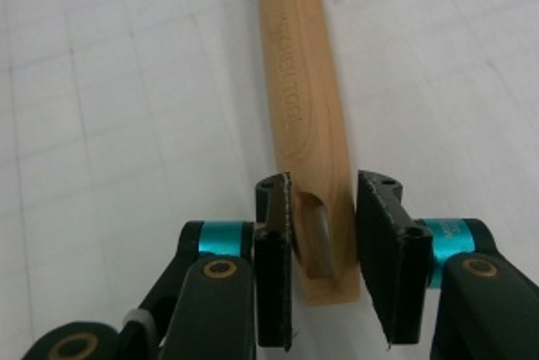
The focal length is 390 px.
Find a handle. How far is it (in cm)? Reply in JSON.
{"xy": [305, 85], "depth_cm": 10.2}
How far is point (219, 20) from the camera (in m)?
0.149
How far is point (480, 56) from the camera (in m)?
0.137
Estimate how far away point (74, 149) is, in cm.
13.3
